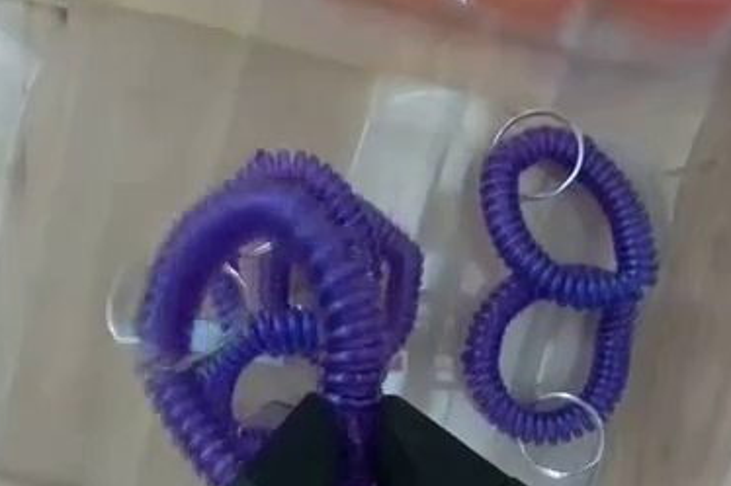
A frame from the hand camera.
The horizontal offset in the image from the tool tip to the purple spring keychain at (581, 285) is 0.066 m to the right.
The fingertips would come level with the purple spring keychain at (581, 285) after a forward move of 0.072 m.
